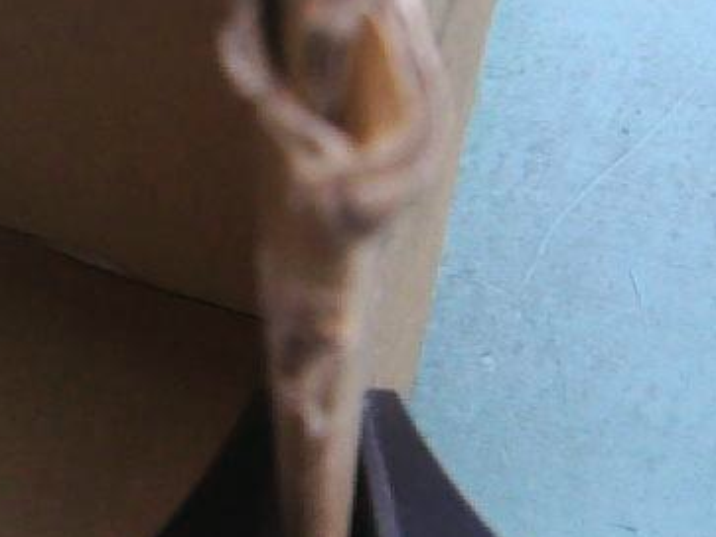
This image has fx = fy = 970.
How far is the spot at pixel [2, 433] to the spot at pixel [265, 524]? [m] Reply in plain English.
Straight-line distance, the spot at pixel [2, 433] to the spot at pixel [265, 524]: 0.148 m.
The spot at pixel [265, 524] — depth? [m] Use a full sentence.
From where the picture was taken, the spot at pixel [265, 524] is about 0.088 m away.
Measure how far the spot at pixel [529, 83] and the spot at pixel [541, 334] are from each other. [m] Use a full sentence.
Measured in 3D, the distance from the spot at pixel [529, 83] to the spot at pixel [541, 334] is 0.090 m.
Give the 3D distance separating the spot at pixel [466, 350] and the spot at pixel [511, 512]. [m] Use a full sentence.
The distance of the spot at pixel [466, 350] from the spot at pixel [511, 512] is about 0.042 m.
Which lies at a shorter distance from the camera: the spot at pixel [632, 536] or the spot at pixel [529, 83]? Use a full sentence.
For the spot at pixel [632, 536] versus the spot at pixel [529, 83], closer to the camera is the spot at pixel [632, 536].
